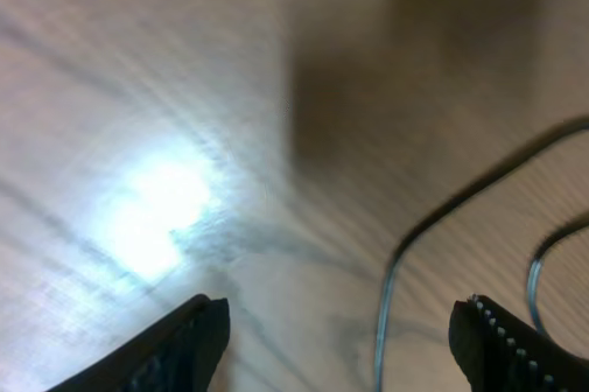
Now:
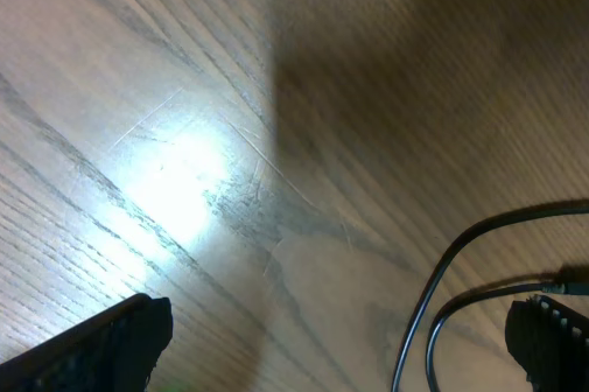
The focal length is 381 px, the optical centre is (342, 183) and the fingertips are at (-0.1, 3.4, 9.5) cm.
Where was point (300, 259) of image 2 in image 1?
[257, 277]
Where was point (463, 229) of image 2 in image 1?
[409, 228]
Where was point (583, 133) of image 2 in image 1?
[522, 126]
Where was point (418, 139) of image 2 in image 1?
[359, 148]
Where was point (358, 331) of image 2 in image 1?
[324, 344]
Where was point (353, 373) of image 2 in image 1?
[324, 386]
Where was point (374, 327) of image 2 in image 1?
[340, 337]
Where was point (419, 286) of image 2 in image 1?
[377, 291]
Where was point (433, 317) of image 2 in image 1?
[398, 323]
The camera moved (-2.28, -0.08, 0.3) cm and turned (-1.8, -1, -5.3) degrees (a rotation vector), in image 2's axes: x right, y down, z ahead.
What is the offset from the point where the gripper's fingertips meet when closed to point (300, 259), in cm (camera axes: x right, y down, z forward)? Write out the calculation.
In image 1: (257, 277)
Lens distortion: small
Corrected for the turn = (257, 277) rotated by (1.8, 1, 5.3) degrees = (257, 256)
Parallax in x = 257 - 300 = -43 px
Pixels from centre = 257 - 342 = -85 px
Depth = (focal length × move right - pixels from centre × move ahead) / parallax = (381 × (-2.28) - (-85) × 0.3) / (-43) = (-868.68 - (-25.5)) / (-43) = -843.18 / (-43) = 19.6 cm
Right of the camera = (x - centre x) × depth / focal length = (300 - 342) × 19.6 / 381 = -2.2 cm
Down from the camera = (y - centre y) × depth / focal length = (259 - 183) × 19.6 / 381 = 3.9 cm
From the fingertips = (right, down, depth) - fingertips = (-2.2, 3.9, 19.6) - (-0.1, 3.4, 9.5) = (-2.1, 0.5, 10.1) cm
Between the fingers? no
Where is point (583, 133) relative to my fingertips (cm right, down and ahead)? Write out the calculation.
In image 1: (522, 126)
Lens distortion: small
Corrected for the turn = (522, 126) rotated by (1.8, 1, 5.3) degrees = (536, 131)
Parallax in x = 536 - 583 = -47 px
Pixels from centre = 536 - 342 = 194 px
Depth = (focal length × move right - pixels from centre × move ahead) / parallax = (381 × (-2.28) - 194 × 0.3) / (-47) = (-868.68 - 58.2) / (-47) = -926.88 / (-47) = 19.7 cm
Right of the camera ≈ 12.7 cm
Down from the camera ≈ -2.6 cm
From the fingertips = (right, down, depth) - fingertips = (12.7, -2.6, 19.7) - (-0.1, 3.4, 9.5) = (12.8, -6.0, 10.2) cm
Between the fingers? no
